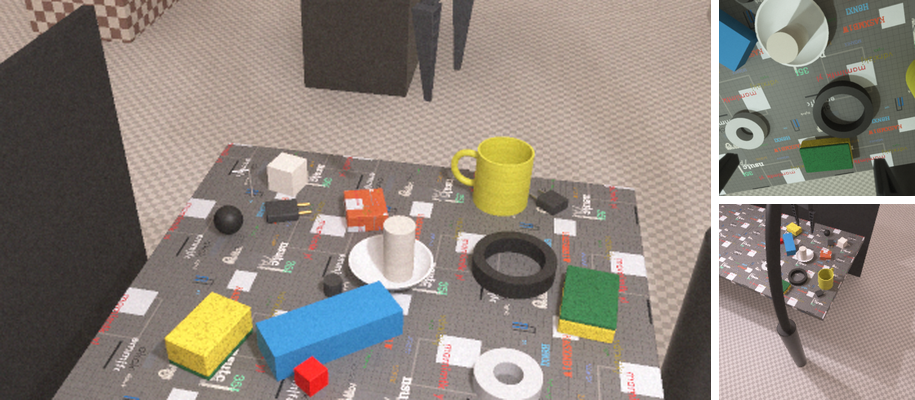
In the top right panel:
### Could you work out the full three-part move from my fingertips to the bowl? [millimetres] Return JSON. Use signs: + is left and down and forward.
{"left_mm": 66, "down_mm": -58, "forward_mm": 240}

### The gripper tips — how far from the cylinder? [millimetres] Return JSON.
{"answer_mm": 176}

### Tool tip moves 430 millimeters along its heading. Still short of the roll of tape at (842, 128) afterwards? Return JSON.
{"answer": false}

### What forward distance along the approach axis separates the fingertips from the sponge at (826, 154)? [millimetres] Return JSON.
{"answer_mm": 222}

